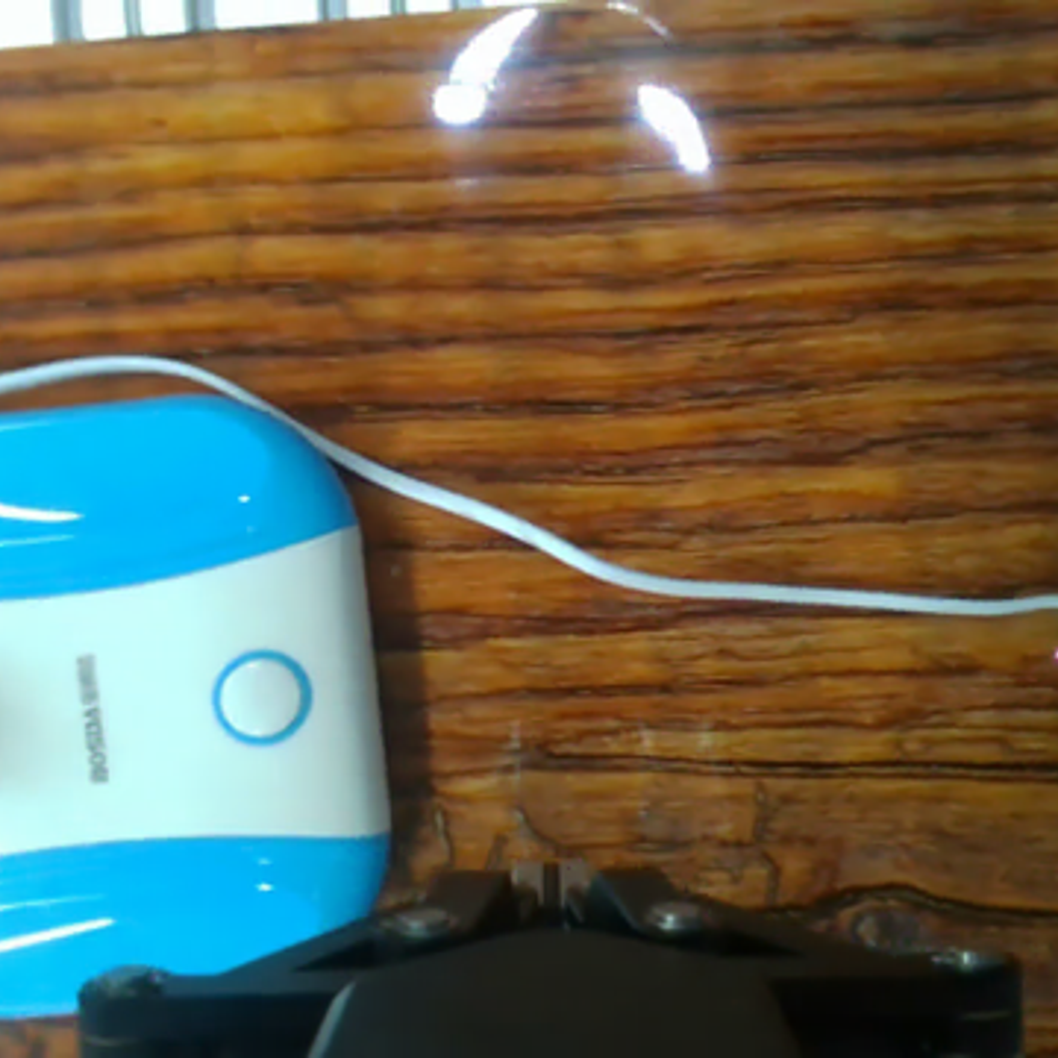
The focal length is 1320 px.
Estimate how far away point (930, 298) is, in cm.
38.8
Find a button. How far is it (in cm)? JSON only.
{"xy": [263, 689], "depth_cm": 36.2}
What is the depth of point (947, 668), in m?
0.390
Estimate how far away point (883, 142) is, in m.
0.387
